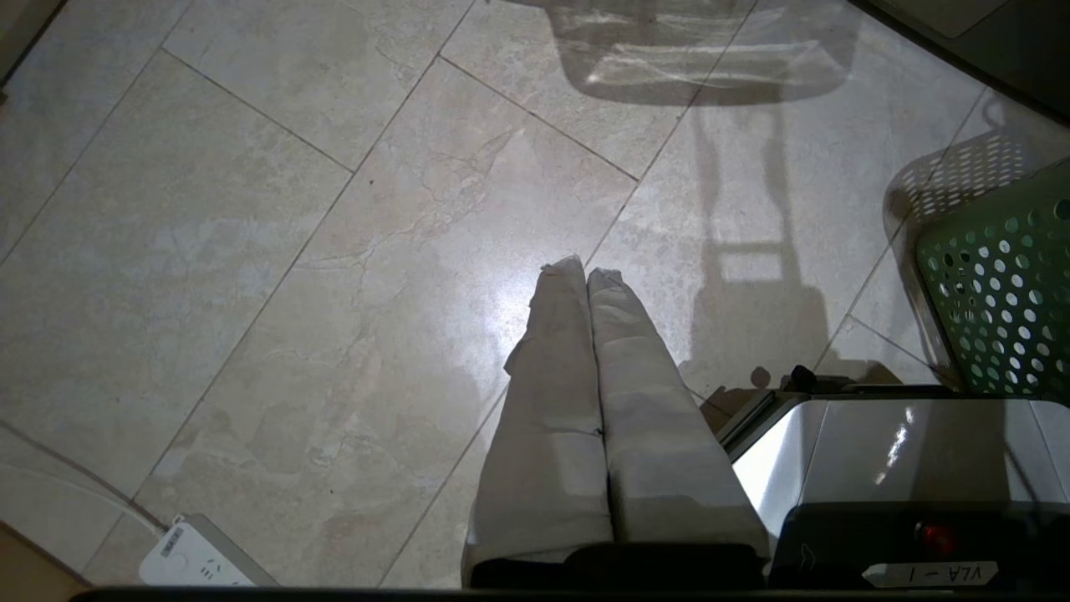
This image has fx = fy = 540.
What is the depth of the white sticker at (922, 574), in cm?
49.9
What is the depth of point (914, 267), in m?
0.75
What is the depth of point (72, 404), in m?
0.75
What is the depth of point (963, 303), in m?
0.68
